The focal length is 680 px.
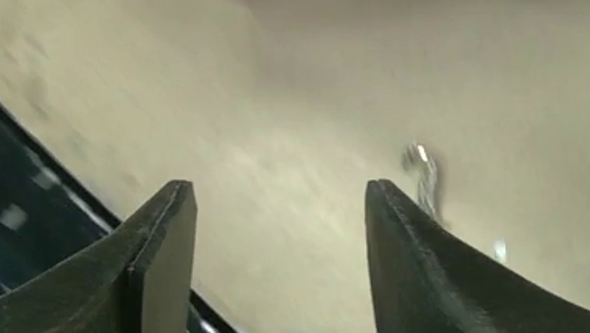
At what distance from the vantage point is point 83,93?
320 mm

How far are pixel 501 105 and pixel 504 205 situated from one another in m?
0.036

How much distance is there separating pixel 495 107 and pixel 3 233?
0.796 feet

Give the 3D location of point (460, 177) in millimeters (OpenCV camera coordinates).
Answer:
(60, 4, 249)

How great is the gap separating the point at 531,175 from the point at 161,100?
158 mm

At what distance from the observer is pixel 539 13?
0.235 m

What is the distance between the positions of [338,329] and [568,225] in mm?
95

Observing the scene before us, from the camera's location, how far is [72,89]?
0.322 metres

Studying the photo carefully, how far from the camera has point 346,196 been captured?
268mm

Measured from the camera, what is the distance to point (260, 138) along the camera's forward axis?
282mm

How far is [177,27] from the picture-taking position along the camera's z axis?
296 millimetres

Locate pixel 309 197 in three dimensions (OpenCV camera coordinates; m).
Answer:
(0.006, 0.012, 0.274)

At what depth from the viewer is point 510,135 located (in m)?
0.241

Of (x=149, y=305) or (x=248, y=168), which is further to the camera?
(x=248, y=168)

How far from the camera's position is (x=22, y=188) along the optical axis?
33.3 centimetres

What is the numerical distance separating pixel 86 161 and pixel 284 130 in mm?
104

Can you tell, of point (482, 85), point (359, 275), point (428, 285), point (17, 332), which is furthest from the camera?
point (359, 275)

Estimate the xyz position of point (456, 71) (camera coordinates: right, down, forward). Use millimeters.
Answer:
(59, -35, 248)

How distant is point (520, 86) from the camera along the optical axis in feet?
0.785

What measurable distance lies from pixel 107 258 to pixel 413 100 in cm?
17.7

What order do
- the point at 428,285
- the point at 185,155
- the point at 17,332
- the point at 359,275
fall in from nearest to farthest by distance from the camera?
the point at 17,332 → the point at 428,285 → the point at 359,275 → the point at 185,155

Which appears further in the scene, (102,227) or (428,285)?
(102,227)

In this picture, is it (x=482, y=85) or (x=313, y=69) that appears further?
(x=313, y=69)
